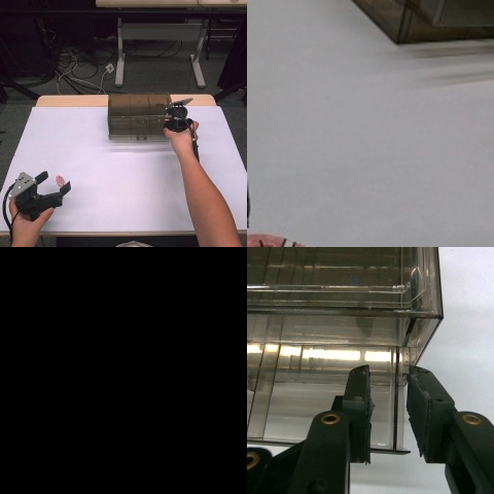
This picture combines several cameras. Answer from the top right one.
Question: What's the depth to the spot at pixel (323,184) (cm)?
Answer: 20.2 cm

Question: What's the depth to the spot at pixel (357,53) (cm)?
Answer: 32.2 cm

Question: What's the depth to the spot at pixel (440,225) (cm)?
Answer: 19.5 cm

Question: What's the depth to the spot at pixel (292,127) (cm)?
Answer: 23.3 cm

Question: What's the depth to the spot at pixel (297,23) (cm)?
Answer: 34.3 cm

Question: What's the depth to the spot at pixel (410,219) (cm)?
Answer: 19.4 cm

